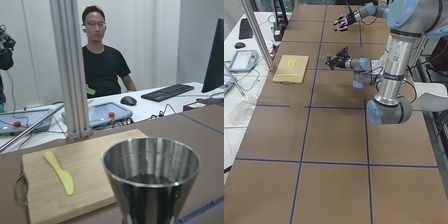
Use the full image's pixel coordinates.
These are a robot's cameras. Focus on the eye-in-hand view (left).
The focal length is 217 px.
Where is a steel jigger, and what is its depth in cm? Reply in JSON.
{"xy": [150, 179], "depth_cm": 16.0}
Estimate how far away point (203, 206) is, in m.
0.397
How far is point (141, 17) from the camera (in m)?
2.624
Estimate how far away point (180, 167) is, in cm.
15.2
